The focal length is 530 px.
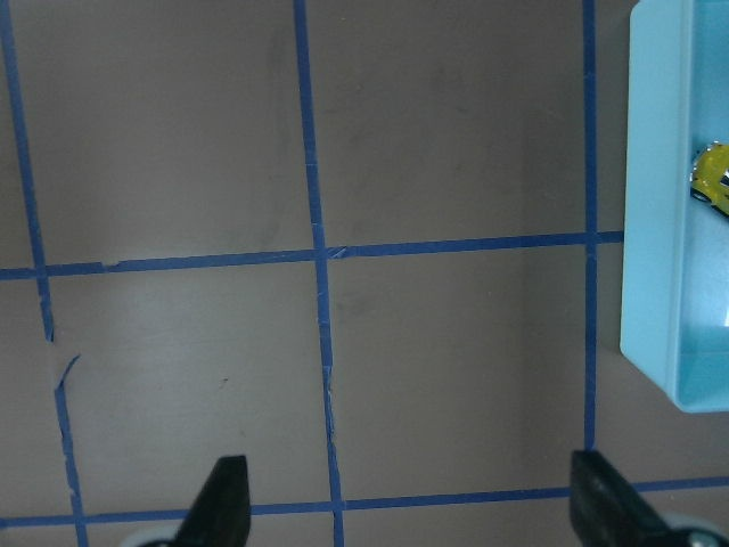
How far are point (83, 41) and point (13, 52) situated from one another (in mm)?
60

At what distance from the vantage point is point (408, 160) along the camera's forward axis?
0.451 m

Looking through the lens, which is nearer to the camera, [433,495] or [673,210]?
[673,210]

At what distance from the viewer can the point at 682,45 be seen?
1.163 ft

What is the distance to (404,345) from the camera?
1.567 feet

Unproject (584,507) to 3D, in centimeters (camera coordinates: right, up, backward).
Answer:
(5.5, -6.2, -13.6)

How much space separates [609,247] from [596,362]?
0.106 meters

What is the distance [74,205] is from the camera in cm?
45.4

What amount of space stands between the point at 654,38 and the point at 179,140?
0.385m

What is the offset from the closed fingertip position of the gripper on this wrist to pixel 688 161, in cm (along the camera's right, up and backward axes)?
(20.6, 13.4, -19.9)

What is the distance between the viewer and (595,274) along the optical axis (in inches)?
18.47

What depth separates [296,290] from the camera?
468mm

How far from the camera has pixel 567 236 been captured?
1.520ft

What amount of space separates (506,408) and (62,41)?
1.635 feet

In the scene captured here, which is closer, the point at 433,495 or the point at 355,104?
the point at 355,104

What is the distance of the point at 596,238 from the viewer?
464 mm

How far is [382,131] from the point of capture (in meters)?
0.447

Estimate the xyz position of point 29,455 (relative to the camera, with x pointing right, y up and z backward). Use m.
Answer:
(-0.321, -0.174, -0.490)

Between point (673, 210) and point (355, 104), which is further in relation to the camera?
point (355, 104)

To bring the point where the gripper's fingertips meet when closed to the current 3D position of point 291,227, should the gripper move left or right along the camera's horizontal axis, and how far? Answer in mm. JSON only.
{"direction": "left", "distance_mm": 81}

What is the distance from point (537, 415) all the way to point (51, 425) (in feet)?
1.477

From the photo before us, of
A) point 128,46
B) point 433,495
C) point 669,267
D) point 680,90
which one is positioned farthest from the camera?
point 433,495

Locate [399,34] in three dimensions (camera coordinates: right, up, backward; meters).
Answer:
(0.023, 0.194, -0.435)

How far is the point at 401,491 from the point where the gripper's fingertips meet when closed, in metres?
0.373

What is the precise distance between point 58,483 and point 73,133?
0.325 m

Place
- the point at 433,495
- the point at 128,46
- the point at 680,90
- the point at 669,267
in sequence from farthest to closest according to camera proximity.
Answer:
the point at 433,495 → the point at 128,46 → the point at 669,267 → the point at 680,90

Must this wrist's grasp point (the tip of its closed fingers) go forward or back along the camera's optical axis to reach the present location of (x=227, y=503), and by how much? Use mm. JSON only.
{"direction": "back", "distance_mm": 37}
